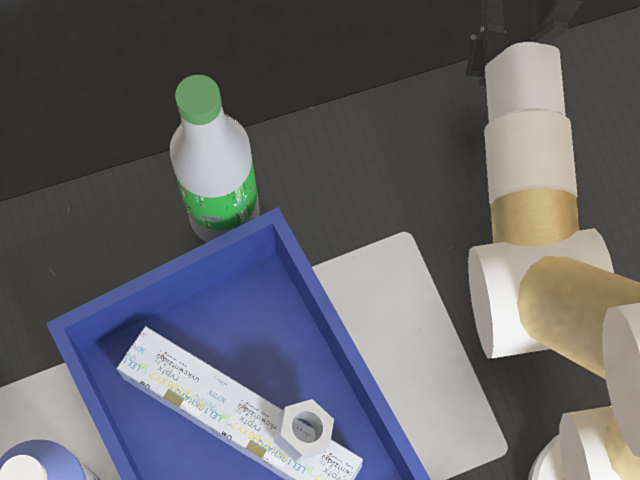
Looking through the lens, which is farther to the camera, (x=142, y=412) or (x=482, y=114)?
(x=482, y=114)

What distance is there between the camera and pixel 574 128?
1109mm

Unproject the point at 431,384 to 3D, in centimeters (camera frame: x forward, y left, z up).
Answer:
(103.6, -9.0, -11.7)

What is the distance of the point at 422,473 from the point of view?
3.077ft

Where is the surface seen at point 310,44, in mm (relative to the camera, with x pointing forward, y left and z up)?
(1705, 13, 261)

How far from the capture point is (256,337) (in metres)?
1.047

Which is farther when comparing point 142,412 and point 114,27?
point 114,27

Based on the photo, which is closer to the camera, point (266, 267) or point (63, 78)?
point (266, 267)

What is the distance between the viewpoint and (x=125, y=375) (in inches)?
39.62

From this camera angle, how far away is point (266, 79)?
1758 millimetres

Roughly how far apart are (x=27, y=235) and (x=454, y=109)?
0.383 m

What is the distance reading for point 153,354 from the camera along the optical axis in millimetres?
1002

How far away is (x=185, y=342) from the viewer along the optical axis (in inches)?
41.19

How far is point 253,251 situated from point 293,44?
0.703 m

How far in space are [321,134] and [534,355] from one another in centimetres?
26.3

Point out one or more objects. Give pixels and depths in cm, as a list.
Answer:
- box (227, 409): 98.7 cm

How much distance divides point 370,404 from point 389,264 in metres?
0.145

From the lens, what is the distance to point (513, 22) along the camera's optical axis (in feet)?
6.052
